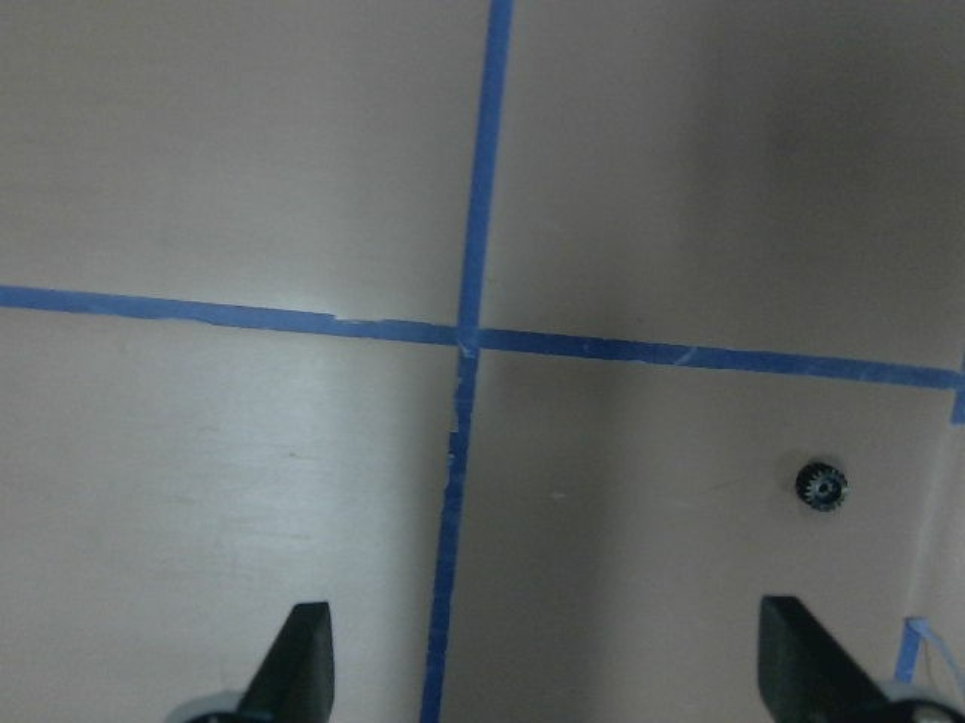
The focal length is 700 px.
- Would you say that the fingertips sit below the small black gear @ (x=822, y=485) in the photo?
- Yes.
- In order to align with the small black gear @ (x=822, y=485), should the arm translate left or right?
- For the small black gear @ (x=822, y=485), it's right.
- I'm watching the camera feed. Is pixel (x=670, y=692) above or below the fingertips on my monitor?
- In the photo, pixel (x=670, y=692) is below the fingertips.
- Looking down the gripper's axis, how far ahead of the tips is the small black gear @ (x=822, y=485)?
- Roughly 176 mm.
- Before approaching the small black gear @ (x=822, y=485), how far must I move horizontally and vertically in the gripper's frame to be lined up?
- You'd move 148 mm to the right and 21 mm down.
